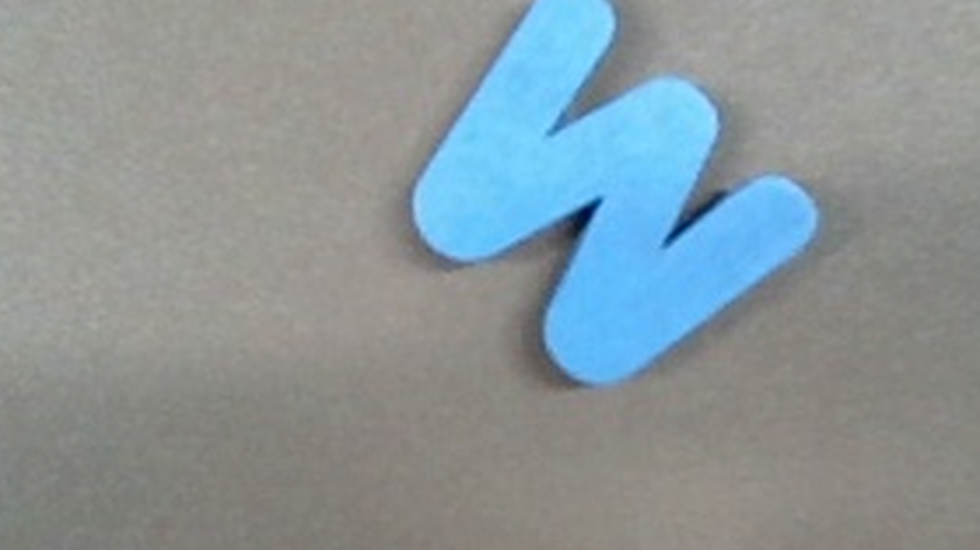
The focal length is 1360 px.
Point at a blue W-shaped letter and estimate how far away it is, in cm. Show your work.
Location: (516, 166)
Edge pixels: (481, 86), (715, 313)
Apparent span = sqrt((715 - 481)^2 + (313 - 86)^2) = 326 px
Real span ≈ 3.4 cm
Depth = focal length * real span / apparent span = 1360 * 3.4 / 326 = 14.2 cm
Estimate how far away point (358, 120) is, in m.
0.15
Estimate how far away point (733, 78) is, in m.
0.15
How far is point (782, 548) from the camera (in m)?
0.16
